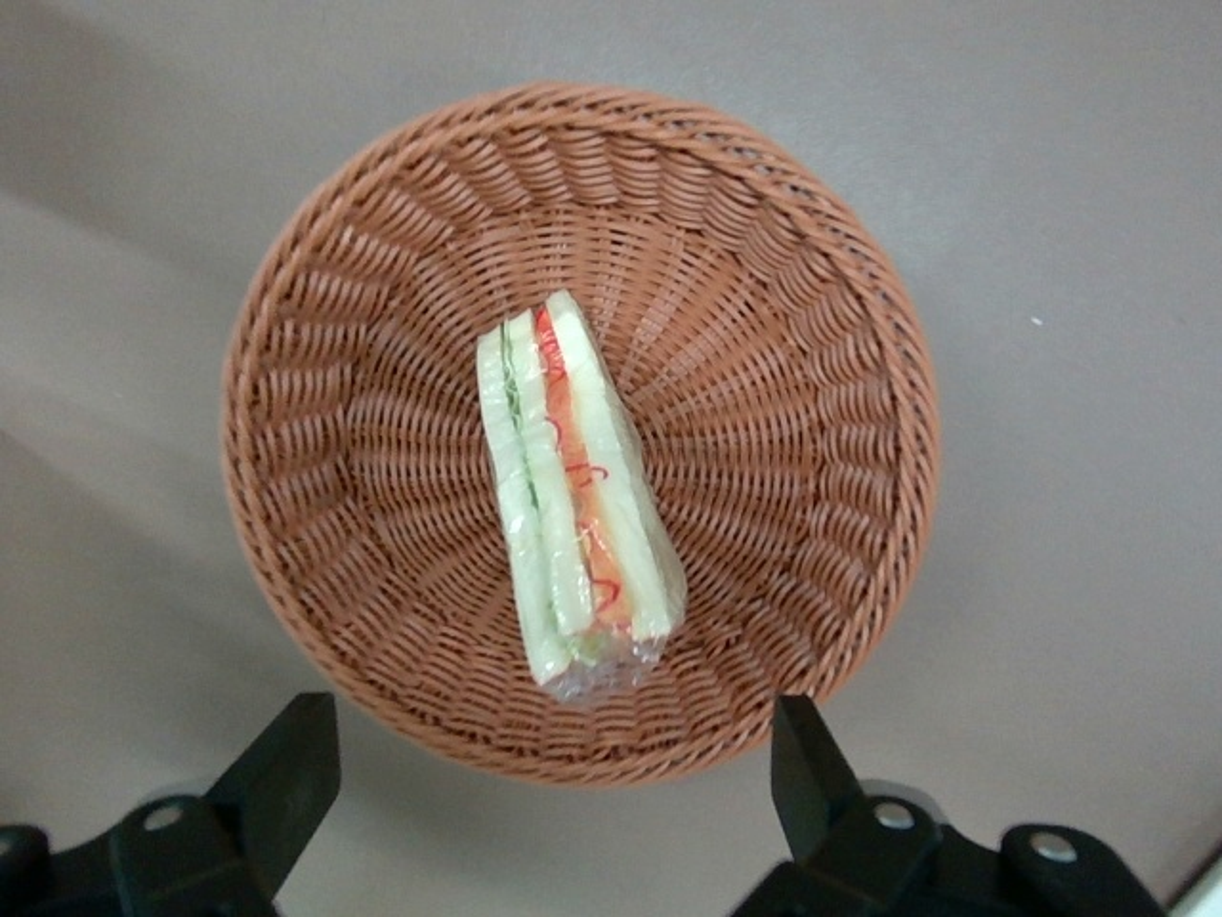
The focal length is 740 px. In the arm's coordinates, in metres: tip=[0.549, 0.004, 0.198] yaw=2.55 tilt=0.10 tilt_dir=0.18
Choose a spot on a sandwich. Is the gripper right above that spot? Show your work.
Sandwich: at (575, 501)
Spot straight below the gripper: (595, 569)
Gap right in the image ≈ -0.008 m
Gap up in the image ≈ 0.017 m
Image right, in the arm's axes = (cos(yaw), sin(yaw)) = (cos(2.55), sin(2.55)) = (-0.830, 0.558)
Image up, in the arm's axes = (-sin(yaw), cos(yaw)) = (-0.558, -0.830)
Move = gap right × image right + gap up × image up = -0.008 × (-0.830, 0.558) + 0.017 × (-0.558, -0.830) = (-0.003, -0.019) m
New position = tip + move = (0.549, 0.004) + (-0.003, -0.019) = (0.546, -0.015) m
Distance to move = √((-0.003)² + (-0.019)²) = 0.019 m
Lined up (within 0.02 m)? 0.019 < 0.02, so yes
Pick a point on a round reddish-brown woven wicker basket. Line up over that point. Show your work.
Round reddish-brown woven wicker basket: at (363, 270)
Spot straight below the gripper: (595, 569)
Gap right in the image ≈ -0.104 m
Gap up in the image ≈ 0.099 m
Image right, in the arm's axes = (cos(yaw), sin(yaw)) = (cos(2.55), sin(2.55)) = (-0.830, 0.558)
Image up, in the arm's axes = (-sin(yaw), cos(yaw)) = (-0.558, -0.830)
Move = gap right × image right + gap up × image up = -0.104 × (-0.830, 0.558) + 0.099 × (-0.558, -0.830) = (0.031, -0.140) m
New position = tip + move = (0.549, 0.004) + (0.031, -0.140) = (0.580, -0.136) m
Distance to move = √(0.031² + (-0.140)²) = 0.143 m
Already lined up (within 0.02 m)? 0.143 ≥ 0.02, so no
